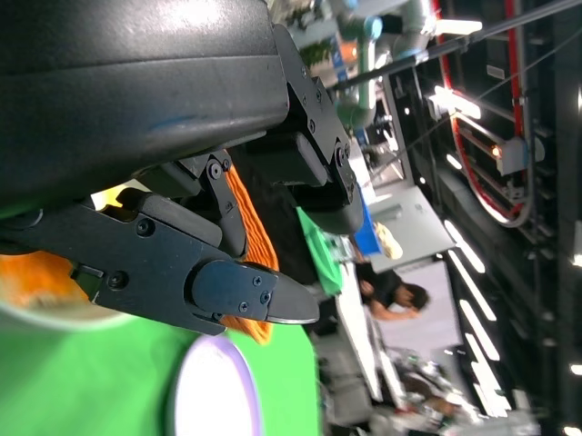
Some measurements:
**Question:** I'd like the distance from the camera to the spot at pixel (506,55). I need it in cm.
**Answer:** About 400.4cm

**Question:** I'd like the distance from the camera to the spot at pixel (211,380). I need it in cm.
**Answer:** About 43.4cm

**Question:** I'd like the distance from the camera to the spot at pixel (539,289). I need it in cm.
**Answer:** About 450.0cm

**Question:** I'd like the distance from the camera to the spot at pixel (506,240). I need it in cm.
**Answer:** About 505.7cm

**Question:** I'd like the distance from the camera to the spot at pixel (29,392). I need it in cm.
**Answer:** About 24.6cm

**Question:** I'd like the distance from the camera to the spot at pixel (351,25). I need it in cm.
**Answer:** About 131.1cm

